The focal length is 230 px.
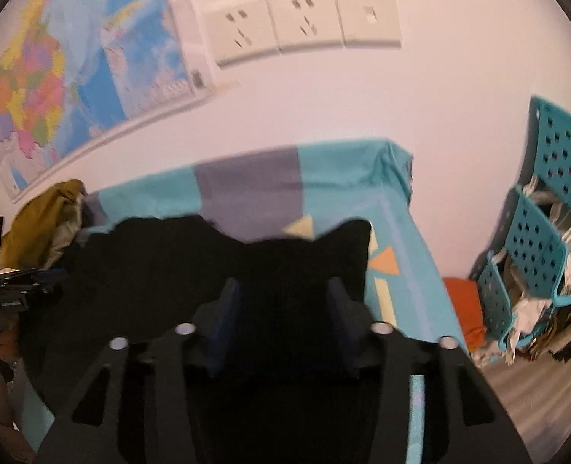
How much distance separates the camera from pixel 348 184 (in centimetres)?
32.9

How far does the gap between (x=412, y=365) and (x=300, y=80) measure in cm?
31.1

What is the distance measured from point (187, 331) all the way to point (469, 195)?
0.50 meters

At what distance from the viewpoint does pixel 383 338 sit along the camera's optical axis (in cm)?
7.3

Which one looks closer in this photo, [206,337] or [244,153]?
[206,337]

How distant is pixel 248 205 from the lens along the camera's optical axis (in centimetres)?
32.9

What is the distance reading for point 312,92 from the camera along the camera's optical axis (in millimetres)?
268

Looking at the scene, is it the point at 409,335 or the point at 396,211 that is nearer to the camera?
the point at 409,335

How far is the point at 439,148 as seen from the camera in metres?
0.30

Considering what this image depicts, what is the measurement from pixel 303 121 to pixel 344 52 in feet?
0.38

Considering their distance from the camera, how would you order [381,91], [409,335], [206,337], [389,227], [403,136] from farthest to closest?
[403,136], [381,91], [389,227], [409,335], [206,337]

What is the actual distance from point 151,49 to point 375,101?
1.071 feet

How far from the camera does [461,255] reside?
472mm

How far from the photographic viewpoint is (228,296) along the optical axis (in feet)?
0.35

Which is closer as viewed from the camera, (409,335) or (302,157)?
(409,335)

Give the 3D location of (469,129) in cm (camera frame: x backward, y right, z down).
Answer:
(-27.3, 30.7, -16.9)

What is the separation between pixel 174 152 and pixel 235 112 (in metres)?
0.12

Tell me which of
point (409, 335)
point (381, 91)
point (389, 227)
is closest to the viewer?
point (409, 335)

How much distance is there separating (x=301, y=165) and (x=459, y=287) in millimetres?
566

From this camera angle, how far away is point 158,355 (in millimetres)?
62

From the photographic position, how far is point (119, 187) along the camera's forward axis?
0.36 meters

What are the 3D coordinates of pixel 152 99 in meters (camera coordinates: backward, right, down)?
(-0.268, -0.196, -0.197)

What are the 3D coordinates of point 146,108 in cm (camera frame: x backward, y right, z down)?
(-27.7, -21.1, -18.8)
